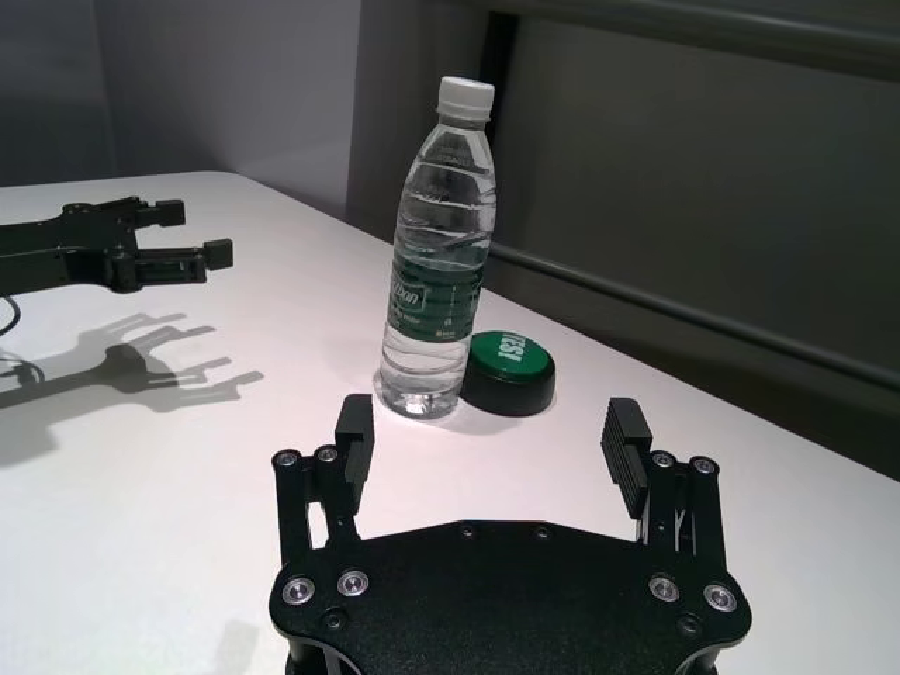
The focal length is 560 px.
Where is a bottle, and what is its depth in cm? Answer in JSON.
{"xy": [447, 200], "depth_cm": 33.1}
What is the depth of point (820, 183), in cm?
80.5
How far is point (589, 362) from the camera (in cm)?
52.5
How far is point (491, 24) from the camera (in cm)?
94.9
